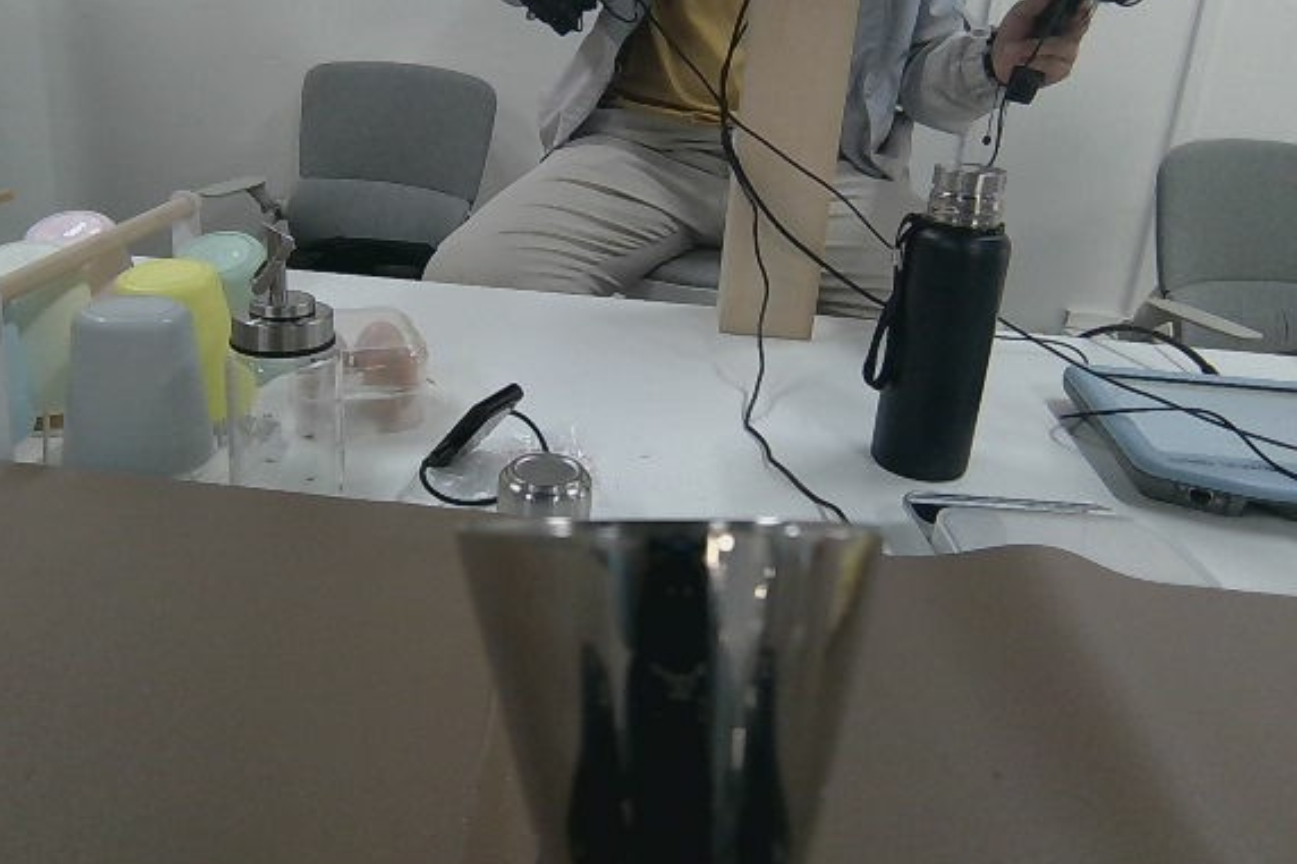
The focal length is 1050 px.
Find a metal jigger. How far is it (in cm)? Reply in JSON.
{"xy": [674, 656], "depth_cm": 12.9}
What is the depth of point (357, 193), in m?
2.184
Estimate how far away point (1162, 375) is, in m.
0.917
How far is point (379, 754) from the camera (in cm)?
33.0
